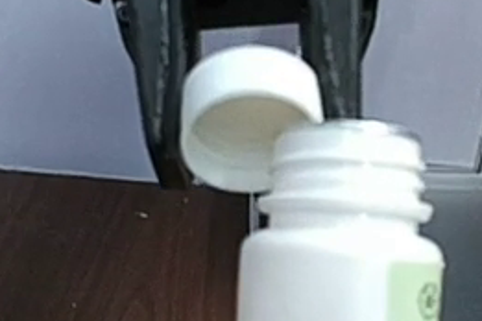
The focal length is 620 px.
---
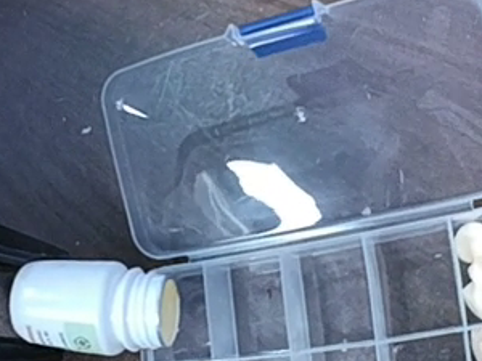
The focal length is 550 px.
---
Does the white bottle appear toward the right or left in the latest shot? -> Left.
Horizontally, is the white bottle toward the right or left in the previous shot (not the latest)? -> Right.
